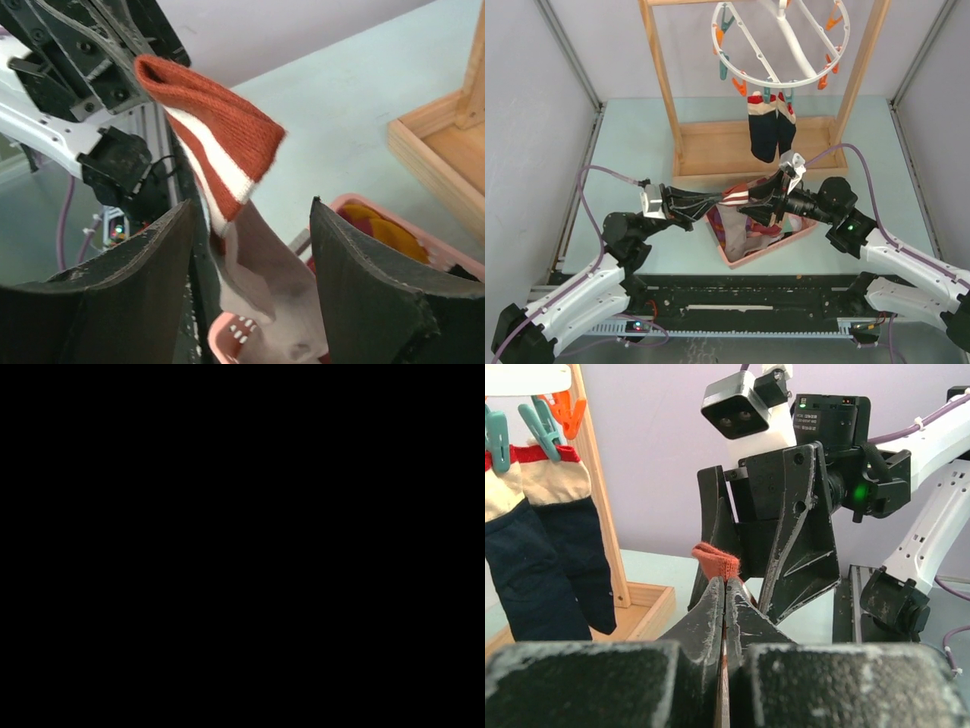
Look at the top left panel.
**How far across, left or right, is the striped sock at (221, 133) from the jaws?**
1.0 cm left.

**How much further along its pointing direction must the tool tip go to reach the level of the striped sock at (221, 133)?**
0.5 cm.

